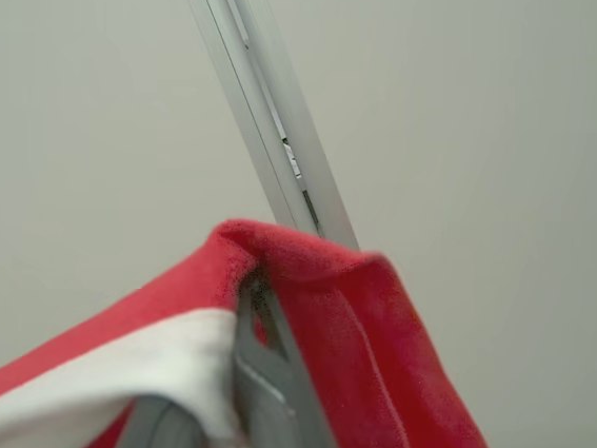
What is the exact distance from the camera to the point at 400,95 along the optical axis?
49.2cm

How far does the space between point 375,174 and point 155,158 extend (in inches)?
8.72

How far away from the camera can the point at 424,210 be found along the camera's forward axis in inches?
20.47

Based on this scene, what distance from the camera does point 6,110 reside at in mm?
529

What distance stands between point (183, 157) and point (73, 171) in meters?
0.129

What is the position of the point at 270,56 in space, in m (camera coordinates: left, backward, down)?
(0.027, -0.484, -0.158)

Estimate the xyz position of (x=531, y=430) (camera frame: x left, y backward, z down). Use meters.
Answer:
(-0.228, -0.563, 0.204)

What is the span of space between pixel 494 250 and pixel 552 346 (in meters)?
0.108

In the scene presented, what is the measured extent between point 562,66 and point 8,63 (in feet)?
1.766

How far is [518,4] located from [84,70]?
41.0cm

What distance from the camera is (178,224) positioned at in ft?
1.771

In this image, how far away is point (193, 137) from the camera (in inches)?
20.10

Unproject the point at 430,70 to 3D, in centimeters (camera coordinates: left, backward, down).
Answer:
(-11.7, -48.2, -13.9)

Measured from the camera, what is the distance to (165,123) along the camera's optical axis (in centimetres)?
51.1

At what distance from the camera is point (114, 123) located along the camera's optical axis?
0.518 meters

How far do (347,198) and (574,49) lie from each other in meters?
0.230

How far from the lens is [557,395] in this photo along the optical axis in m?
0.548

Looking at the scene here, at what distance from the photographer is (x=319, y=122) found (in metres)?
0.508
